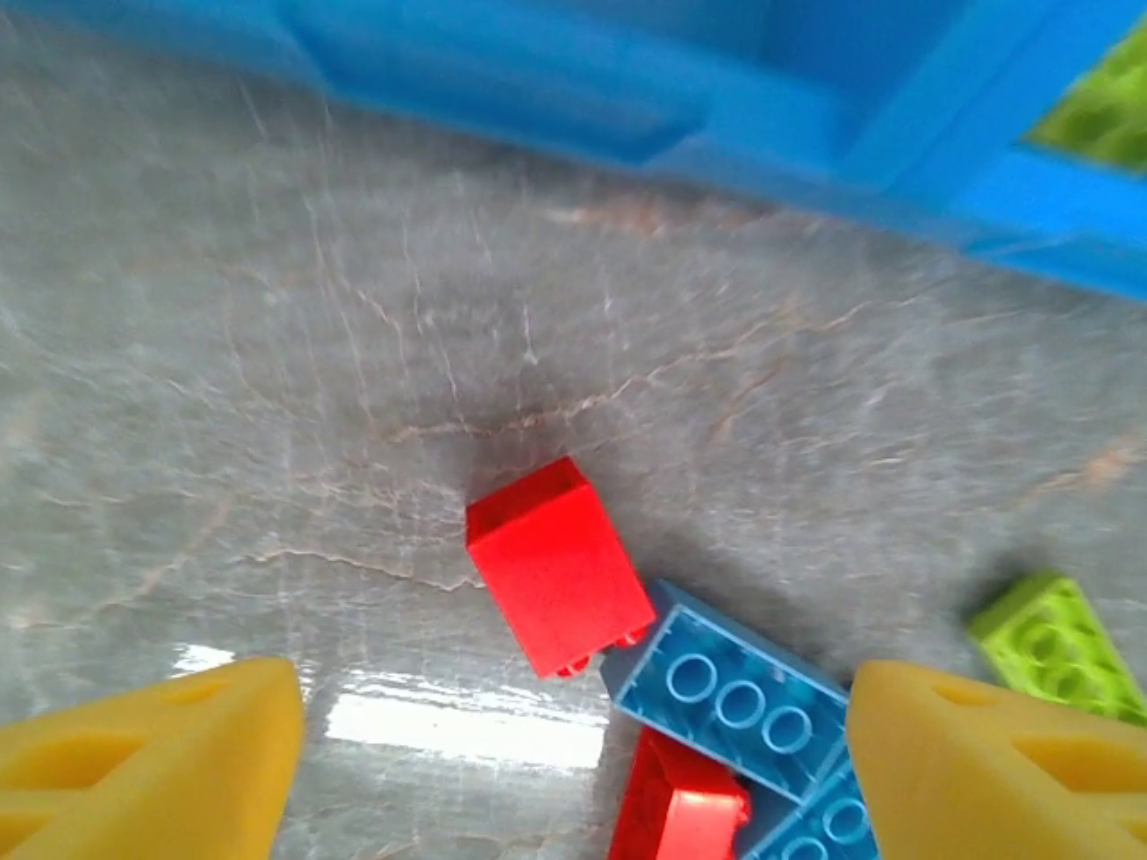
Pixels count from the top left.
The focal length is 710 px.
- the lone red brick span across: 1.2 inches.
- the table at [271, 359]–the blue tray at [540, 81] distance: 3.8 inches.
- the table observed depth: 6.9 inches.
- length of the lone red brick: 1.8 inches.
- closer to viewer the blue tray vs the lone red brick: The blue tray.
